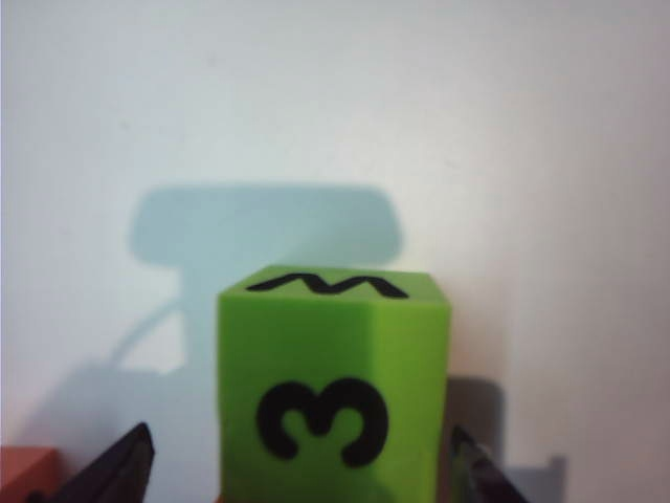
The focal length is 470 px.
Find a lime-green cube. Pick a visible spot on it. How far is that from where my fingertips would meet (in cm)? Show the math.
Where the fingertips would meet: at (297, 443), depth ≈ 9.5 cm
Lime-green cube: at (333, 353), depth ≈ 10.3 cm
Ahead = object depth − fingertip depth = 10.3 − 9.5 = 0.8 cm
Right of the fingertips ≈ 0.7 cm
Down from the fingertips ≈ -1.6 cm
Total distance = √(ahead² + right² + down²) = √(0.8² + 0.7² + (-1.6)²) = 1.9 cm
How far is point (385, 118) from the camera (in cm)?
14.4
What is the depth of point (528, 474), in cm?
15.6
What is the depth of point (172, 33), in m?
0.144
